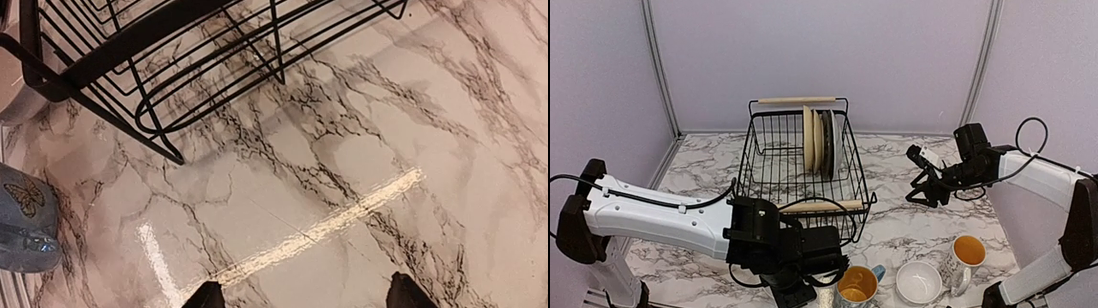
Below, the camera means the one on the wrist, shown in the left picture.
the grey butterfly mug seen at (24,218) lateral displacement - Left: 22.2 cm
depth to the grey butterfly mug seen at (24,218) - 19.3 cm
